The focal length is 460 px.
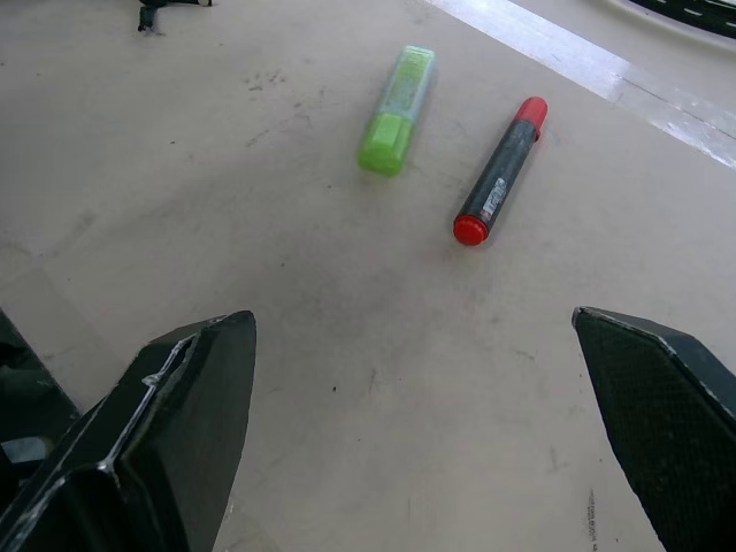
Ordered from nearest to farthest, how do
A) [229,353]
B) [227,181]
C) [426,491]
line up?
[229,353]
[426,491]
[227,181]

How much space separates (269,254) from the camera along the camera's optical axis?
0.198 metres

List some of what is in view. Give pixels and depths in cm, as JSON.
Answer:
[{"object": "highlighter", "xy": [397, 109], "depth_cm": 22.7}]

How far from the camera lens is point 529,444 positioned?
0.544ft

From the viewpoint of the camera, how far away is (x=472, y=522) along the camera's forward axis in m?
0.153

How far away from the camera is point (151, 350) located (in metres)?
0.071

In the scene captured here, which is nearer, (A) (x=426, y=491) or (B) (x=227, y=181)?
(A) (x=426, y=491)

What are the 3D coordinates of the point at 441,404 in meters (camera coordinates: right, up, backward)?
(0.030, -0.049, -0.172)

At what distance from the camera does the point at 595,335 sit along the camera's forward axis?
0.094 m

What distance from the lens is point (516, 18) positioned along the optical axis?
11.59 inches

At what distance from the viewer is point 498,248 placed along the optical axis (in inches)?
8.11

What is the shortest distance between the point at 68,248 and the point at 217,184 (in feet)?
0.229

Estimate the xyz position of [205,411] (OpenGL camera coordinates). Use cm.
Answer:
(-2.5, -2.1, -7.0)

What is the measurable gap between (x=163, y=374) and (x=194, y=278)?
0.131 meters

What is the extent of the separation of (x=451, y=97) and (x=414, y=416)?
0.174m

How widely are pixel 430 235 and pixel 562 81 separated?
0.141m

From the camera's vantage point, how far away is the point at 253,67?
0.250 meters
